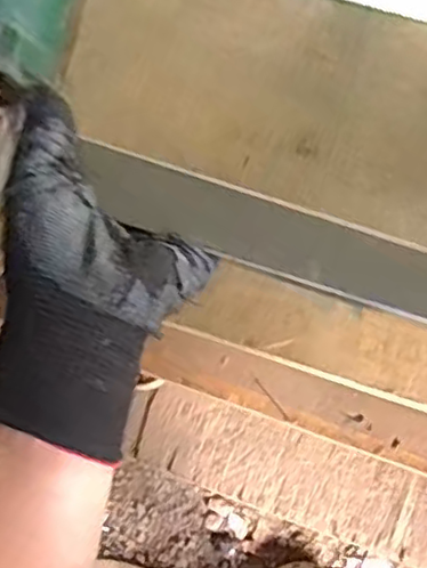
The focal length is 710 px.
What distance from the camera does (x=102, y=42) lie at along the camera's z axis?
64.7cm

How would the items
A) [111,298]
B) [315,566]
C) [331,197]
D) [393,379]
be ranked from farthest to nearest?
1. [315,566]
2. [331,197]
3. [393,379]
4. [111,298]

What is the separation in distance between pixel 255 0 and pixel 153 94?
120 millimetres

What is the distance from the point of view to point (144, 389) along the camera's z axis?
52.78 inches

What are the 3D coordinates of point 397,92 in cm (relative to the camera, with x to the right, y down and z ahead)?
(14.9, -15.2, 59.1)

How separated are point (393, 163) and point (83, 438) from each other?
0.354 meters

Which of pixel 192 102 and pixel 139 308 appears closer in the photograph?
pixel 139 308

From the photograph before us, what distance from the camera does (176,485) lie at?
4.337 ft

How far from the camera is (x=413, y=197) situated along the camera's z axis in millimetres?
554

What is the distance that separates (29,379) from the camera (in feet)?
1.080

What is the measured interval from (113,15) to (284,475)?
0.868m

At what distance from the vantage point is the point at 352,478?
1252 millimetres

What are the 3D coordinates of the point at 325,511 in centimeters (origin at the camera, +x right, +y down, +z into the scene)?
(20.4, 41.7, 125.3)

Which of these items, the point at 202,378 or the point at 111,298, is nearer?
the point at 111,298

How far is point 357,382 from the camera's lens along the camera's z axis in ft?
1.649

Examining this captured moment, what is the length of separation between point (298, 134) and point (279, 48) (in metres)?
0.080

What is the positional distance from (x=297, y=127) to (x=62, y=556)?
1.305 ft

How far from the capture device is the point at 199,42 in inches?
25.02

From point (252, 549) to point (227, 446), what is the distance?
0.197 m

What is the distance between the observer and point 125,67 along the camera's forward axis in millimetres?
633

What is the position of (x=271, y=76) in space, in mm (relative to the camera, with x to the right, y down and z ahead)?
(49, -166, 616)

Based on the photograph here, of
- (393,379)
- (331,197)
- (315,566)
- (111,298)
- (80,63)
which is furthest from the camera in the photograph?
(315,566)
